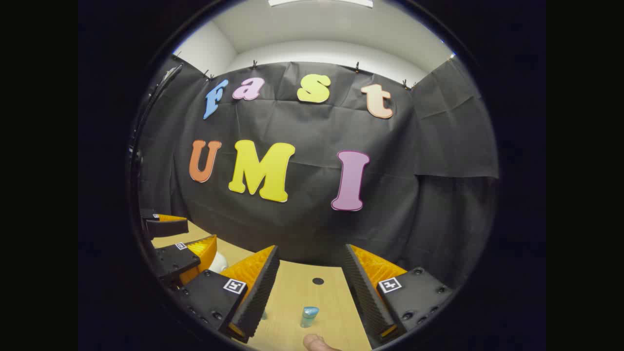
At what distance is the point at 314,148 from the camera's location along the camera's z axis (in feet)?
2.480

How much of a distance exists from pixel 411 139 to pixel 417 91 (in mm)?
452

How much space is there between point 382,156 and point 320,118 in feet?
1.276

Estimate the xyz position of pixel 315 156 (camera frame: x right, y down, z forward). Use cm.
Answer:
(2.7, -18.6, 75.6)

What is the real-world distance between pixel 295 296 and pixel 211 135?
1085 mm

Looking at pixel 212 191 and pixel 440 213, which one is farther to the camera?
pixel 212 191

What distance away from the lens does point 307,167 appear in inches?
29.87

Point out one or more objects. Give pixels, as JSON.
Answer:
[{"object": "white suitcase", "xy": [217, 263]}, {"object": "blue bottle", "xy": [309, 316]}]

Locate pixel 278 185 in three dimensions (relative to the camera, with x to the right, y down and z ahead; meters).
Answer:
(-0.157, -0.030, 0.776)

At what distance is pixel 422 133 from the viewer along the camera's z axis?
28.88 inches

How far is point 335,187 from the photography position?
0.748 meters

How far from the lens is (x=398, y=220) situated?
2.478ft

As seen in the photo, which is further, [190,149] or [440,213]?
[190,149]

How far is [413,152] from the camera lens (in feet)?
2.500

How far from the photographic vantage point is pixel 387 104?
74.0 cm

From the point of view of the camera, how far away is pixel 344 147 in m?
0.750

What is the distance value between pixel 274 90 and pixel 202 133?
56.3cm
